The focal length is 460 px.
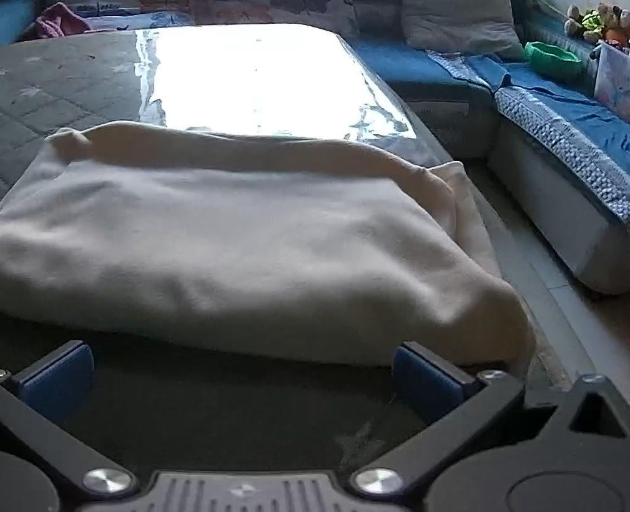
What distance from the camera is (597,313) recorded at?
4.010 feet

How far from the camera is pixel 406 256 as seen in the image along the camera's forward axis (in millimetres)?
215

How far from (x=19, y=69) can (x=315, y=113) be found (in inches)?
14.04

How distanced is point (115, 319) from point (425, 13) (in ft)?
6.826

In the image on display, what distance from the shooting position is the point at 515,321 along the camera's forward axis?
18.5cm

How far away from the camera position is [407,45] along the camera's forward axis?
178.5cm

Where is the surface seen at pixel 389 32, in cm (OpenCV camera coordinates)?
(36.4, -98.6, 189.5)

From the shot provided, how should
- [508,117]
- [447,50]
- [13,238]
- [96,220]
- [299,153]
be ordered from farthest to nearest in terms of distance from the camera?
[447,50] > [508,117] > [299,153] > [96,220] > [13,238]

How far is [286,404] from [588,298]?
139.1 cm

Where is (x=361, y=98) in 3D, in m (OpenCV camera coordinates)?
(0.046, -0.146, 0.417)

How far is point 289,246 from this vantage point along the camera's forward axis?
0.703 ft

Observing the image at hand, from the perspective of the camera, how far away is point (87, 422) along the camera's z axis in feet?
0.509

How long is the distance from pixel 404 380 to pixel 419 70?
1617 millimetres

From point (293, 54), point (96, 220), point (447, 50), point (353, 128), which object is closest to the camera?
point (96, 220)

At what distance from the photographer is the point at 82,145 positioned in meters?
0.262

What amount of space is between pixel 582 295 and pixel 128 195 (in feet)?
4.634

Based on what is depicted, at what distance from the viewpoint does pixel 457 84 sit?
1.500 metres

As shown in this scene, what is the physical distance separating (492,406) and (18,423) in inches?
3.36

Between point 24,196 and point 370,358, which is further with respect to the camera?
point 24,196

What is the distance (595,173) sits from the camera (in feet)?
3.814

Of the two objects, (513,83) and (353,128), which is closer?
(353,128)

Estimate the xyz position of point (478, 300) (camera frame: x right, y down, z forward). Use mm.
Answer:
(69, 19, 186)

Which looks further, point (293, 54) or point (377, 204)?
point (293, 54)
